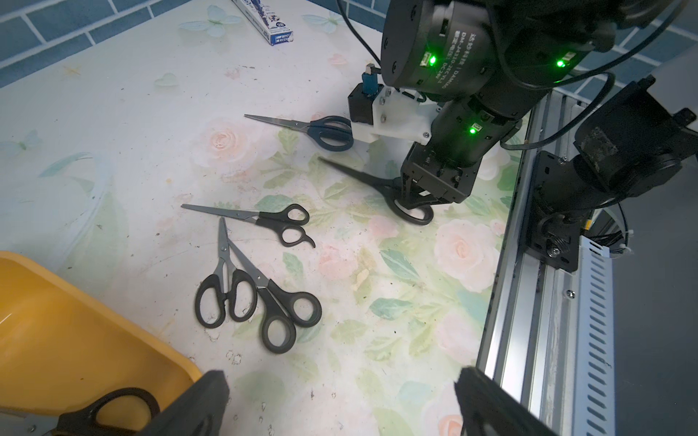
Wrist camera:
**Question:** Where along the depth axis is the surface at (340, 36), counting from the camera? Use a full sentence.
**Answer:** The camera is separated from the surface at (340, 36) by 0.502 metres.

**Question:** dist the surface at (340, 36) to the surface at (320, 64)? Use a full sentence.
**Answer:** In the real scene, the surface at (340, 36) and the surface at (320, 64) are separated by 0.108 metres, point to point.

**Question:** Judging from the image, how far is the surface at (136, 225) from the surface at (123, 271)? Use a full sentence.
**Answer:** The distance of the surface at (136, 225) from the surface at (123, 271) is about 0.051 metres.

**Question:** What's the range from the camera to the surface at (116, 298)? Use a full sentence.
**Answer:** The camera is separated from the surface at (116, 298) by 0.236 metres.

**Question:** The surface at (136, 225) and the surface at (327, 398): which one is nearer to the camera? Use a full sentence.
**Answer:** The nearer to the camera, of the surface at (136, 225) and the surface at (327, 398), is the surface at (327, 398).

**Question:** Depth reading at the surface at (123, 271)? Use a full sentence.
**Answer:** The photo places the surface at (123, 271) at a depth of 0.247 metres.

